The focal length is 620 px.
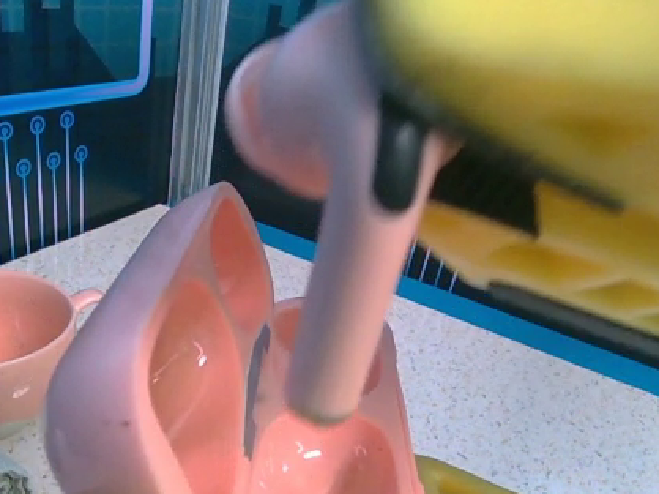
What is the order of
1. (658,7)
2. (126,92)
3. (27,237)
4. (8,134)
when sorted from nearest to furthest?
(658,7) → (8,134) → (27,237) → (126,92)

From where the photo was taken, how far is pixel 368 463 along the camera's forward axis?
3.14 inches

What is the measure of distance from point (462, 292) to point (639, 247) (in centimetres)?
66.2

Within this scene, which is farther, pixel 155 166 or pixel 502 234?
pixel 155 166

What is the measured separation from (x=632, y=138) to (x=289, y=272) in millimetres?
636

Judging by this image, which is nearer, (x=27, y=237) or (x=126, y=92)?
(x=27, y=237)

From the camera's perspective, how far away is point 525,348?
0.615 meters

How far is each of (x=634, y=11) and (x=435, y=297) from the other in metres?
0.680

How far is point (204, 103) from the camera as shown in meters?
0.754

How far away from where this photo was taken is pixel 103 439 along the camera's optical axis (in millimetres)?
55

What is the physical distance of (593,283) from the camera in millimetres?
67

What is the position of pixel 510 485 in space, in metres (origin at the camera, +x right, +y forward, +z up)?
(0.128, 0.434, -0.170)

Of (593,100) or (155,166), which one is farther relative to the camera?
(155,166)

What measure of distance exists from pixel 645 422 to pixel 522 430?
0.127 metres

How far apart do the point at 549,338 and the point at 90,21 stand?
571 millimetres

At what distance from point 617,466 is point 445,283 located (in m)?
0.284

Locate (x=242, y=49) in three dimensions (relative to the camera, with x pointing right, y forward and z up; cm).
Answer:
(-10.4, 73.0, 23.2)

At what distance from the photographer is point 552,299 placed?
0.243 feet

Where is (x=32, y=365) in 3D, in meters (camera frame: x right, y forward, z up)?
(-0.175, 0.351, -0.069)

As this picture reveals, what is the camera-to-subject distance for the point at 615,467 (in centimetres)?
47.2

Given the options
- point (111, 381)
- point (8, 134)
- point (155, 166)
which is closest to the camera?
point (111, 381)

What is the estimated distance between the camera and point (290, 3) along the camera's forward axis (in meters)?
0.690

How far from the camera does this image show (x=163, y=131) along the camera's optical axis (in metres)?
0.748
